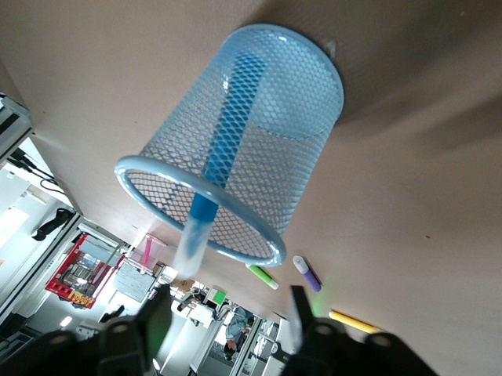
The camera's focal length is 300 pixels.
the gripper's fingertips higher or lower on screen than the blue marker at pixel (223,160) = lower
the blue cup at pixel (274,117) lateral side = right
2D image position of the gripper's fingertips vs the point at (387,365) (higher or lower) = higher
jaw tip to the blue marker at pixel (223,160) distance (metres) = 0.081
